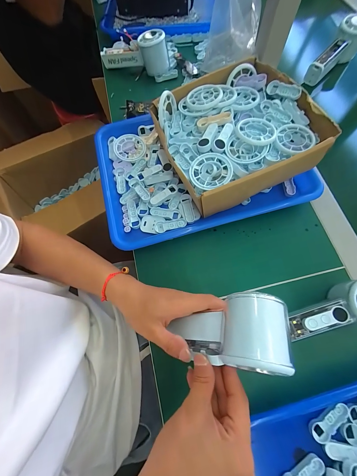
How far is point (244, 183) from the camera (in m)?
0.281
